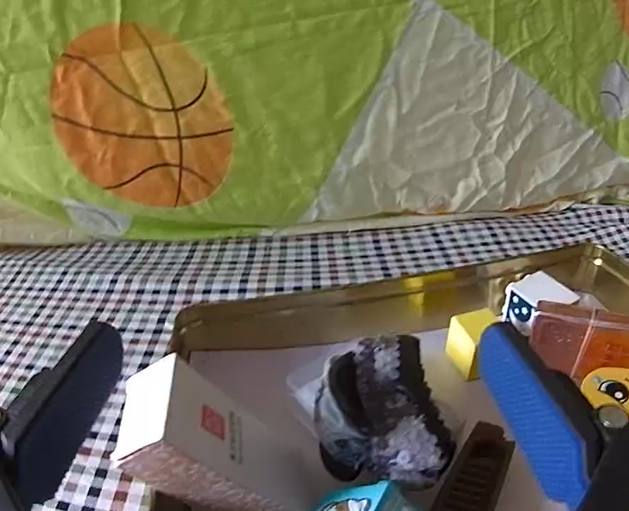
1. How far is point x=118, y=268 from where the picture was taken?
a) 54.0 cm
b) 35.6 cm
b
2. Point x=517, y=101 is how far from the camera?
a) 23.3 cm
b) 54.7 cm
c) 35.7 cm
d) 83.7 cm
c
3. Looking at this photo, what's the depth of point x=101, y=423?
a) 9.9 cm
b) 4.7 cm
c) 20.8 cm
c
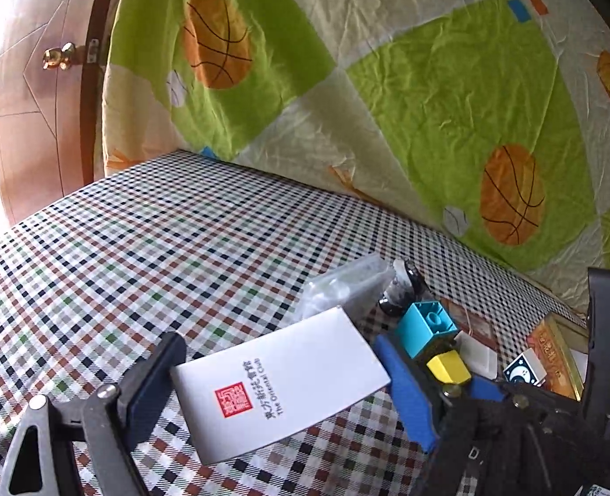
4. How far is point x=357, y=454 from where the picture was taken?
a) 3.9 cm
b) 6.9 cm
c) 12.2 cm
c
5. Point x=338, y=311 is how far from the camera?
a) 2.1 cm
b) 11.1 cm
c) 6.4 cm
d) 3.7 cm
b
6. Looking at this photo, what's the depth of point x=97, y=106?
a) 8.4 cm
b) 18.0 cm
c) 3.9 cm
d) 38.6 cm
d
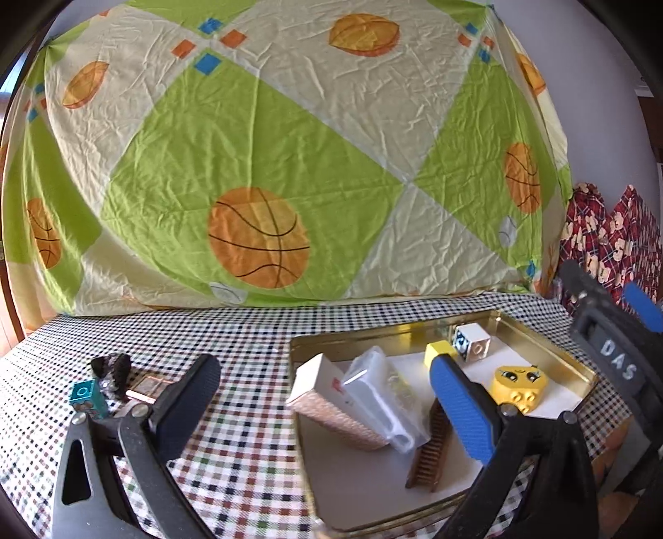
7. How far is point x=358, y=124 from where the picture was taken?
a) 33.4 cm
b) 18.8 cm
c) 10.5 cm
a
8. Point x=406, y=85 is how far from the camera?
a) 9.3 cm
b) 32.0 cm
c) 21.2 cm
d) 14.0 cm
b
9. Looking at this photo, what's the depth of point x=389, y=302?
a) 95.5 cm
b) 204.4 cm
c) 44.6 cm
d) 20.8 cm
c
